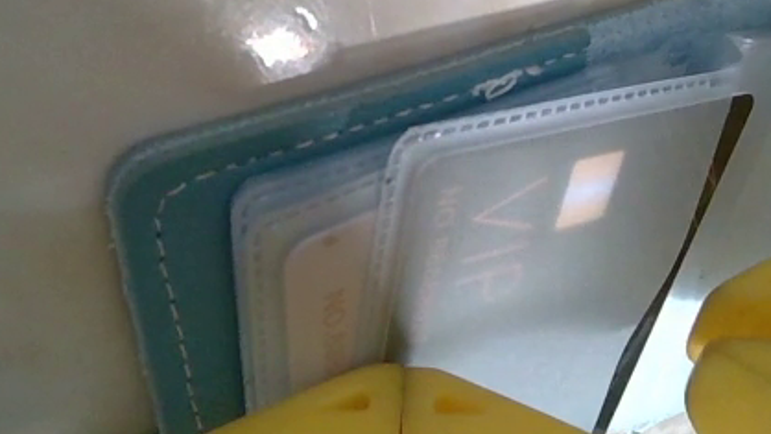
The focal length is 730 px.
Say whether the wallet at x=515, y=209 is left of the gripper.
No.
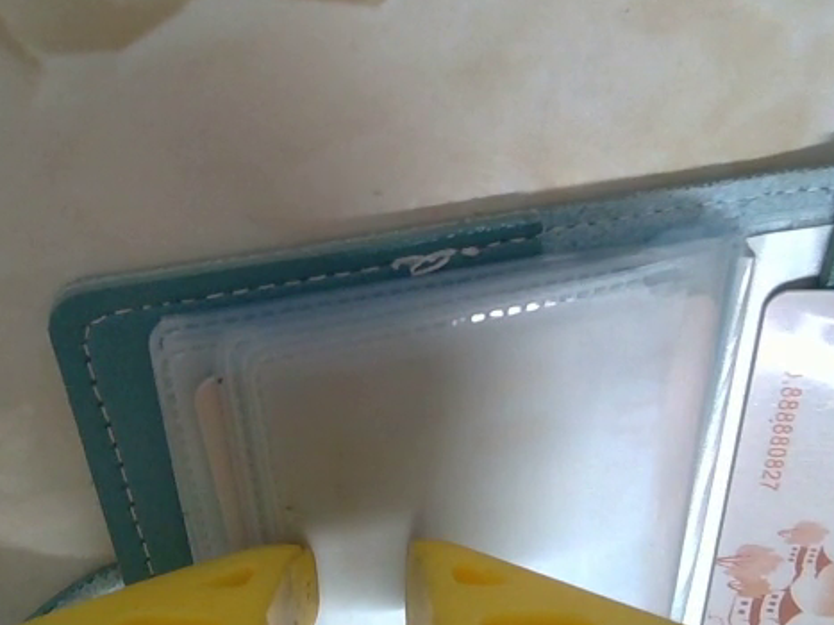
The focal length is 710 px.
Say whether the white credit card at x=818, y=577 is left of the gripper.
No.
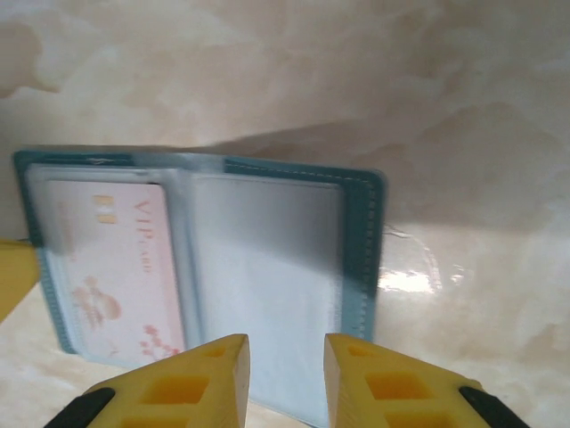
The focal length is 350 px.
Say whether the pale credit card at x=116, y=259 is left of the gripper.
Yes.
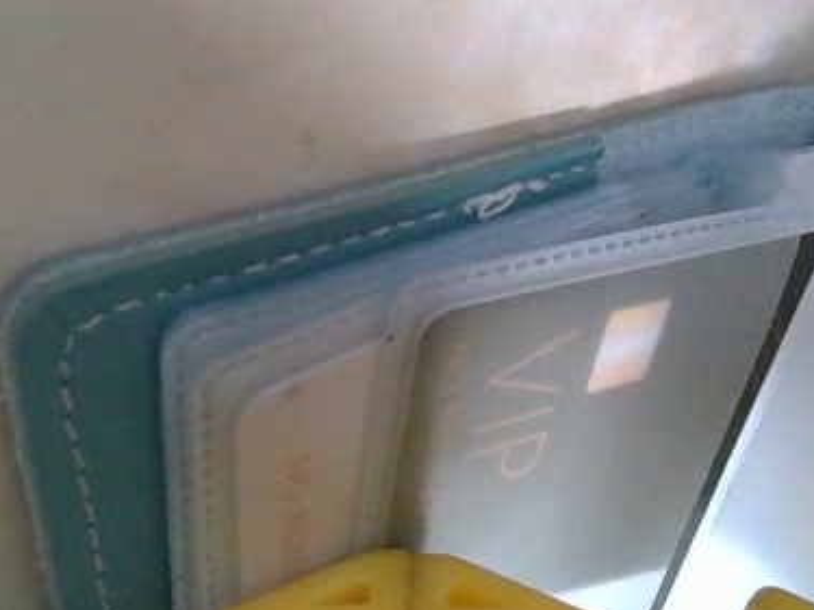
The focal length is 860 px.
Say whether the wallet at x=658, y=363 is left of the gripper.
No.
